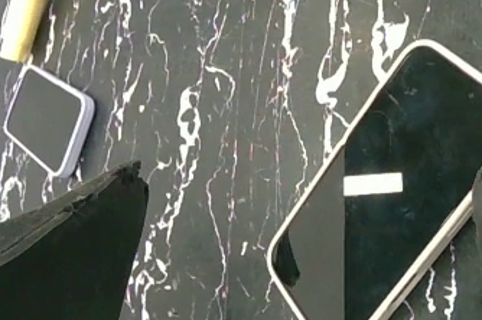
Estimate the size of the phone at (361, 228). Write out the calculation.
True size ~ 15.0 cm
Edges: (296, 313), (481, 75)
Apparent size = sqrt((481 - 296)**2 + (313 - 75)**2) = 301 px
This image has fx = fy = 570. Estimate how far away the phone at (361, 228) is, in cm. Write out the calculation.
Depth = focal length * true size / apparent size = 570 * 15.0 / 301 = 28.4 cm
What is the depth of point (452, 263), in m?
0.252
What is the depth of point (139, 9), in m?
0.479
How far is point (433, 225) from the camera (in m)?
0.249
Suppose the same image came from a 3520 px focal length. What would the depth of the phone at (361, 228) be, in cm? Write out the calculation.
Depth = focal length * true size / apparent size = 3520 * 15.0 / 301 = 175.4 cm
